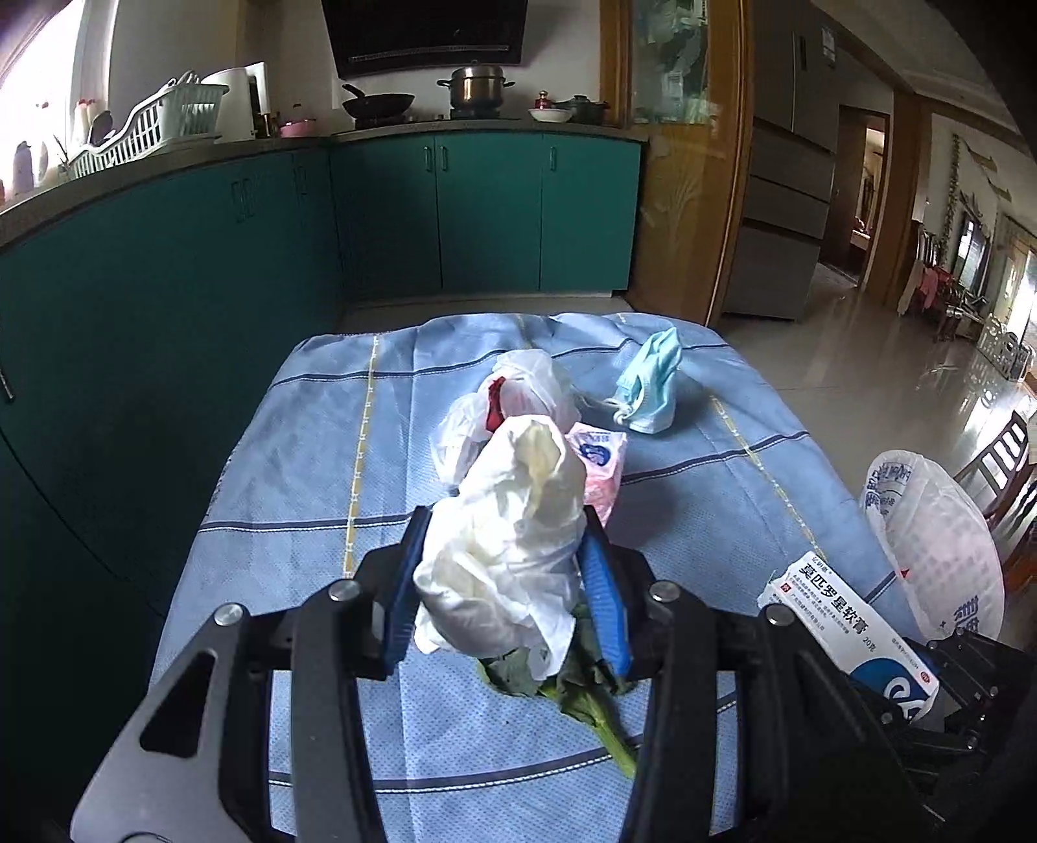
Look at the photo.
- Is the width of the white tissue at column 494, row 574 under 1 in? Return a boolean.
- false
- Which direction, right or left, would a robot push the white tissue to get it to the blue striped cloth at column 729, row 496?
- right
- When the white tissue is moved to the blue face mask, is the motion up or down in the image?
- up
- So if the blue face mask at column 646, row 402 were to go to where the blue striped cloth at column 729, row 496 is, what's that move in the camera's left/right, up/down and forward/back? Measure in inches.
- 2.4 in right, 2.7 in down and 1.1 in back
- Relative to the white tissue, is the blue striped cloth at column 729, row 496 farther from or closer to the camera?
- farther
